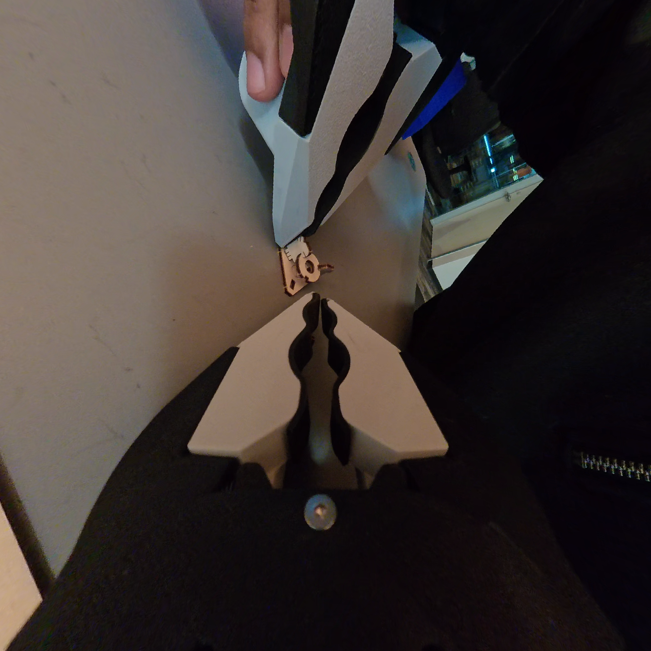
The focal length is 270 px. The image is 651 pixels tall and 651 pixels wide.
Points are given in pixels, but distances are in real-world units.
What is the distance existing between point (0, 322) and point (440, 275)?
11.099 ft

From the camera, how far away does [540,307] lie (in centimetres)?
16.8

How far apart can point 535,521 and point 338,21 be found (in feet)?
0.415

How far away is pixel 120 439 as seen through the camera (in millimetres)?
83

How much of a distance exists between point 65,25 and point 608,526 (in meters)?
0.297

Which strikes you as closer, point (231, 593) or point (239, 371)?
point (231, 593)

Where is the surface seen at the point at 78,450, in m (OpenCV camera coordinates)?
(-0.068, 0.034, 0.075)

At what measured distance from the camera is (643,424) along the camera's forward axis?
0.123 meters

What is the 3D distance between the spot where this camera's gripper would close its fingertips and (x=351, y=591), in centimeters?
12.4

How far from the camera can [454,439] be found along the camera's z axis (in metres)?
0.067

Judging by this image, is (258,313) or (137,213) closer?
(137,213)

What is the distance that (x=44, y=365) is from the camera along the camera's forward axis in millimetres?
73

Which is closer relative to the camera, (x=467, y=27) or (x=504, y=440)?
(x=467, y=27)

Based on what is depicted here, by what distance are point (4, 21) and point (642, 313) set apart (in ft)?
0.875

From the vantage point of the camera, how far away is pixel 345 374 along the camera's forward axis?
92mm

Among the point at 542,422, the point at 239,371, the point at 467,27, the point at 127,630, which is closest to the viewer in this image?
the point at 127,630

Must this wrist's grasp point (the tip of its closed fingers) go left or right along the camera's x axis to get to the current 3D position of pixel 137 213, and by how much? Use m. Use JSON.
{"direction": "left", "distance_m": 0.069}

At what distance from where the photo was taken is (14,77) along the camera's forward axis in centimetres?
8.1

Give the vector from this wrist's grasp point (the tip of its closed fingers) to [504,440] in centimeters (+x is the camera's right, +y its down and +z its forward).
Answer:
(11.0, 8.5, 1.5)

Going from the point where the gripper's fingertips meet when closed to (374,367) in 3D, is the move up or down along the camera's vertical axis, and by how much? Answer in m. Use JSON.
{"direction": "down", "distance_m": 0.028}

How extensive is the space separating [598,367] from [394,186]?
0.308 meters

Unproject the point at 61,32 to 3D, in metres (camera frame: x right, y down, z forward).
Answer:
(-0.090, -0.100, 0.093)

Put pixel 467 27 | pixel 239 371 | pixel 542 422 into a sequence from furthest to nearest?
1. pixel 542 422
2. pixel 467 27
3. pixel 239 371

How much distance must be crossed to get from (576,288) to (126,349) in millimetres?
219

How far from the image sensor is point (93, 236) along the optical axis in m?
0.088

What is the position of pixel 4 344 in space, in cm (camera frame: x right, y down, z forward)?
(-8.1, 0.5, 6.8)

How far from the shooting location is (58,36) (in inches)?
3.61
